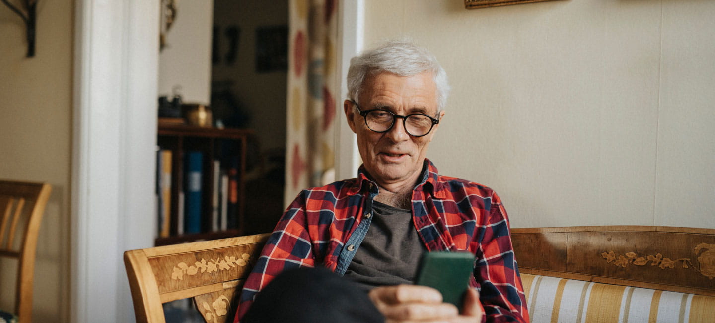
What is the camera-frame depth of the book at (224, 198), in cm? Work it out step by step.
Edges: (224, 173), (223, 231)
True size across the line of sight ≈ 32.0 cm
Size in the image = √((224 − 223)² + (231 − 173)²) = 58 px
Focal length ≈ 470 px
Distance from the camera = focal length × true size ÷ size in the image = 470 × 32.0 ÷ 58 = 259.3 cm
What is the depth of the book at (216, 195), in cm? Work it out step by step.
Edges: (216, 159), (215, 231)
True size across the line of sight ≈ 39.5 cm
Size in the image = √((216 − 215)² + (231 − 159)²) = 72 px
Distance from the camera = focal length × true size ÷ size in the image = 470 × 39.5 ÷ 72 = 257.8 cm
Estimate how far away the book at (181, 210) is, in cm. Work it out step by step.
Edges: (181, 191), (180, 234)
True size across the line of sight ≈ 22.5 cm
Size in the image = √((181 − 180)² + (234 − 191)²) = 43 px
Distance from the camera = focal length × true size ÷ size in the image = 470 × 22.5 ÷ 43 = 245.9 cm
